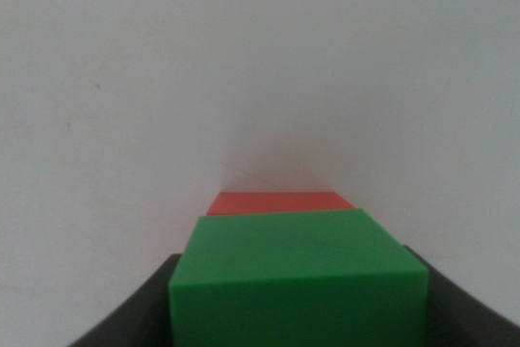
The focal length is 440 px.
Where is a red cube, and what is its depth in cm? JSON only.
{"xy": [280, 201], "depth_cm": 17.6}
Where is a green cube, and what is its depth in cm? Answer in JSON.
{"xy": [299, 280], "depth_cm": 9.0}
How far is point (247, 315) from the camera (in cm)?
8.9
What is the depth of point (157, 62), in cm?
17.6
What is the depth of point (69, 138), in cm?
17.5
